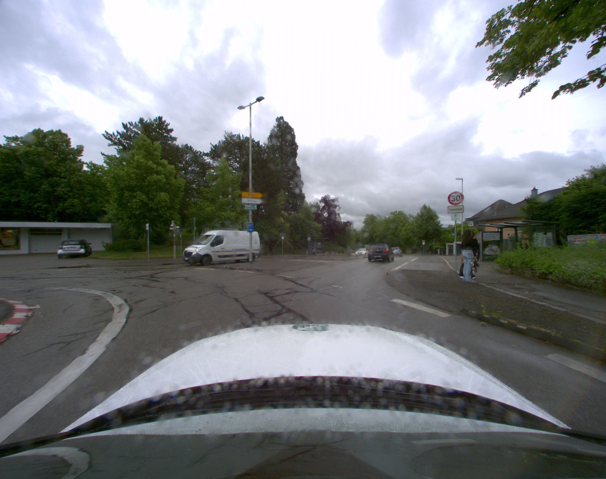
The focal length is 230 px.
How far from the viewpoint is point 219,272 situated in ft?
36.9

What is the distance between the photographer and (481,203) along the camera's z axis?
9227 mm

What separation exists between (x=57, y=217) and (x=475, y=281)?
49111 millimetres

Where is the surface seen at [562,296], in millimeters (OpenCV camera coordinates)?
(5835, 1322, 5190)

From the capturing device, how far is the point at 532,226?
14.8m

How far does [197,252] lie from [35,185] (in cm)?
3821

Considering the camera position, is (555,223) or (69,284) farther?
(555,223)

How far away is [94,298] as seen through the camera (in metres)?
6.10

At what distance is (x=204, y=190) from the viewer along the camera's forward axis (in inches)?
1006

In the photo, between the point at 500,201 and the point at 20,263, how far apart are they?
241ft

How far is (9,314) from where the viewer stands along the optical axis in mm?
4462

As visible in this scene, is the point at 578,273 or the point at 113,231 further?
the point at 113,231

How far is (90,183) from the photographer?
3765 centimetres

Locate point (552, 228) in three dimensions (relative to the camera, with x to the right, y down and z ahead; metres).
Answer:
(14.36, -0.53, 13.27)

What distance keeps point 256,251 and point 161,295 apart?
458 inches

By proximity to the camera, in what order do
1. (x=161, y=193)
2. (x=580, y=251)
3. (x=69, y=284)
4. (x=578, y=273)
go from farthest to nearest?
(x=161, y=193) > (x=69, y=284) > (x=580, y=251) > (x=578, y=273)

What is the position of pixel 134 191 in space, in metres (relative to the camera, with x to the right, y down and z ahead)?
(-14.45, -3.84, 18.95)

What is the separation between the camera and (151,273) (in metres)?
11.2

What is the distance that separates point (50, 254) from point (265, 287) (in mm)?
27374

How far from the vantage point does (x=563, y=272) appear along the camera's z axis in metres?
6.15

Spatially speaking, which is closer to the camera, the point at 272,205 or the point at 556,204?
the point at 556,204

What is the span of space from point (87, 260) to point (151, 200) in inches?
262

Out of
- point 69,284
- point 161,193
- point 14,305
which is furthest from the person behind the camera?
point 161,193
